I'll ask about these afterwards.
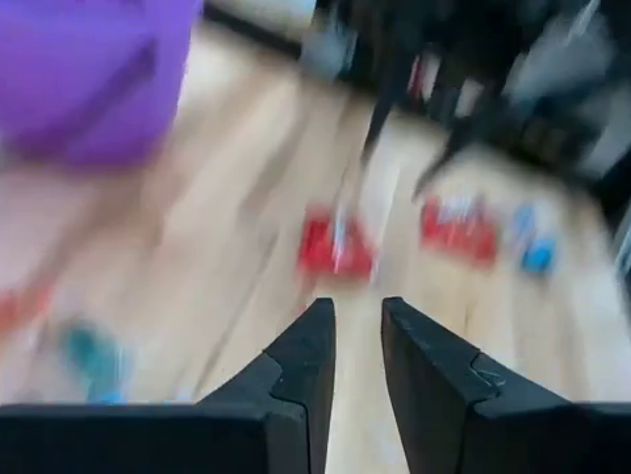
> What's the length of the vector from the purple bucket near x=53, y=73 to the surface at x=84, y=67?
Roughly 1.9 cm.
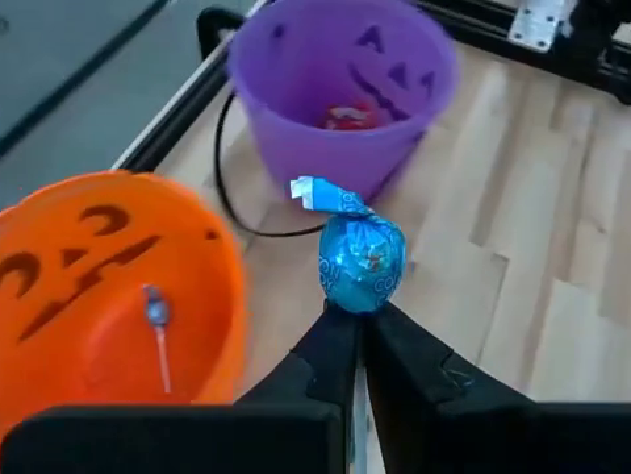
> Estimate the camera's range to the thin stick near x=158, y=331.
Roughly 35.4 cm.
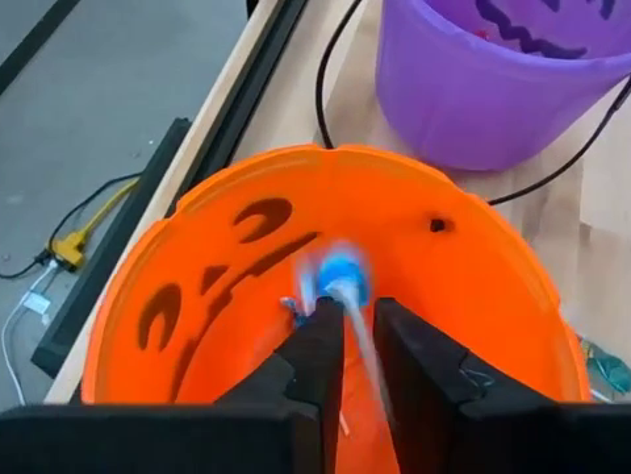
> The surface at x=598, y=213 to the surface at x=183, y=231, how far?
Roughly 31.9 cm.
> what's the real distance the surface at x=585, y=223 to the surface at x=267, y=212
Roughly 26.2 cm.
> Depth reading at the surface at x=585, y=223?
Roughly 32.7 cm.
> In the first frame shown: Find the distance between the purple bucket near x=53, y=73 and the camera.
Roughly 26.1 cm.
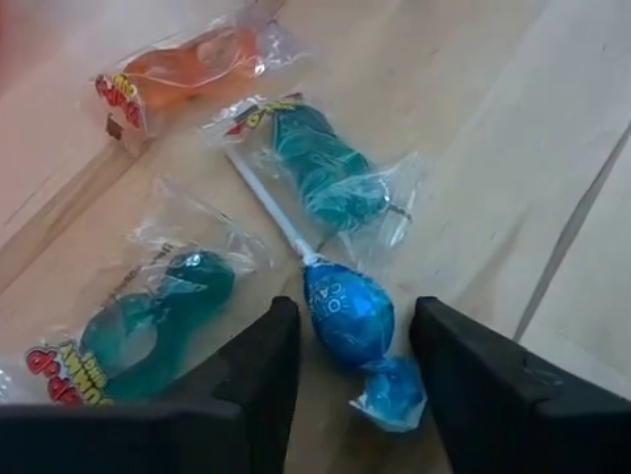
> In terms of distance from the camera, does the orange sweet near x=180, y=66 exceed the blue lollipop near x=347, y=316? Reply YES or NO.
YES.
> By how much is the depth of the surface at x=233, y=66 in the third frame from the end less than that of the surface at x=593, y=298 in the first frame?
11.4 cm.
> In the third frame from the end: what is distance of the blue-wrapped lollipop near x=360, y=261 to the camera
Roughly 9.7 cm.
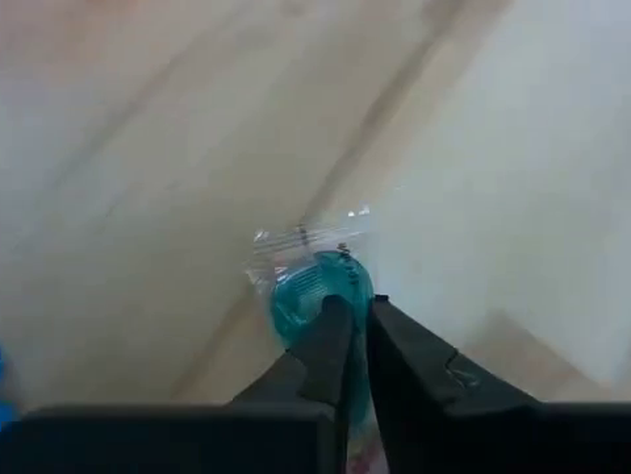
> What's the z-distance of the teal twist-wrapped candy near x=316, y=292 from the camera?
Roughly 11.3 cm.
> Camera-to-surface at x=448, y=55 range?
Roughly 13.5 cm.
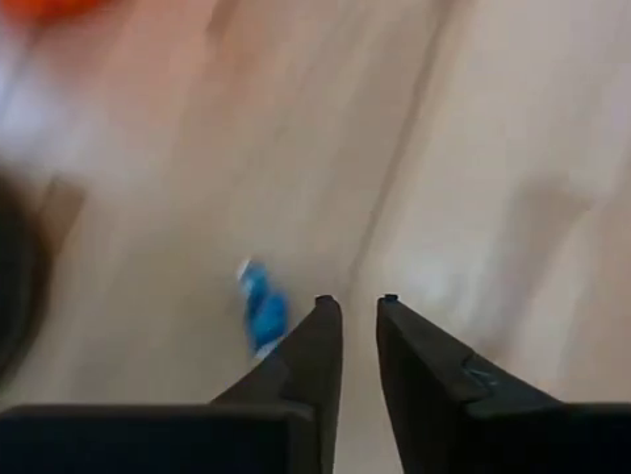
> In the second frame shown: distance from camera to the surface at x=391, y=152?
Roughly 32.4 cm.
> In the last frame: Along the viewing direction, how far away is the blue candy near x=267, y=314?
Roughly 18.5 cm.
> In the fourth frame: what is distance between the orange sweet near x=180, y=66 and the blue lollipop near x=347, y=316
Roughly 10.2 cm.
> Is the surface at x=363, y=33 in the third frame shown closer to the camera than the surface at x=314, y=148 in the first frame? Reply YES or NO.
YES.
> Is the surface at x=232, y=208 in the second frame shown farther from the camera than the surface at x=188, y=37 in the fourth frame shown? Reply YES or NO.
YES.
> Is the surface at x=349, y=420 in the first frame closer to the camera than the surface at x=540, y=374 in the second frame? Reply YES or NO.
YES.
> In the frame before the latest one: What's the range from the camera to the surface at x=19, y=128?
Roughly 11.7 cm.
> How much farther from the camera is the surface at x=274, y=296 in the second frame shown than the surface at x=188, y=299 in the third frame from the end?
27.3 cm.
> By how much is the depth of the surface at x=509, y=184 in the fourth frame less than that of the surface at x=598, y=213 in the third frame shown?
21.0 cm.
